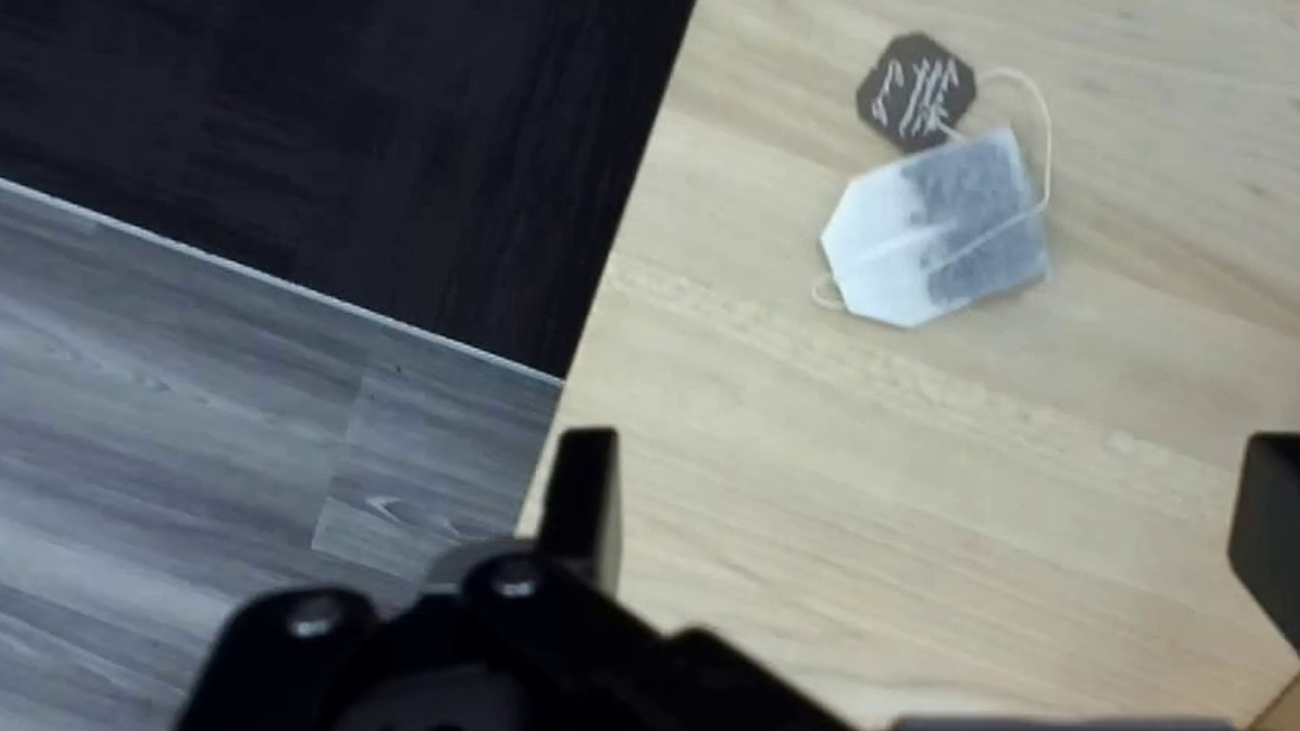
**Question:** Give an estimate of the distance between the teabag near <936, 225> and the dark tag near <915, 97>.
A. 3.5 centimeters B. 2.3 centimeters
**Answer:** A

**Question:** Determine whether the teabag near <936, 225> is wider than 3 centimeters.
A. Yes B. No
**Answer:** A

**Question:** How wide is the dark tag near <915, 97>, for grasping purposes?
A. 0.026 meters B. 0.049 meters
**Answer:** A

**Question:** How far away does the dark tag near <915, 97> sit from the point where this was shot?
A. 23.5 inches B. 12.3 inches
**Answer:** B

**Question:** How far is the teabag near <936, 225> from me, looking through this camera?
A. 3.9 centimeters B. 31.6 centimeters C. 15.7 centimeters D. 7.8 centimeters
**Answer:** B

